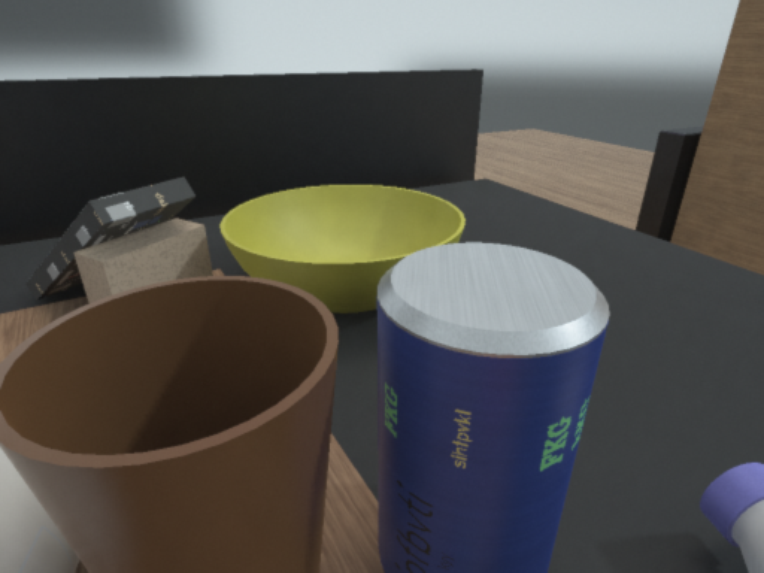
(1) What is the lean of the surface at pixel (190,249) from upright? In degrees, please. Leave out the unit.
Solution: 0
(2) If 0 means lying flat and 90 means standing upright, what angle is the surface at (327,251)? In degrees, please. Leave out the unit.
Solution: 36
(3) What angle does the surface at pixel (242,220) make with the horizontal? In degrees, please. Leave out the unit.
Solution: 73
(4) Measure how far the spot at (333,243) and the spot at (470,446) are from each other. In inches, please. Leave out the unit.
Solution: 13.5
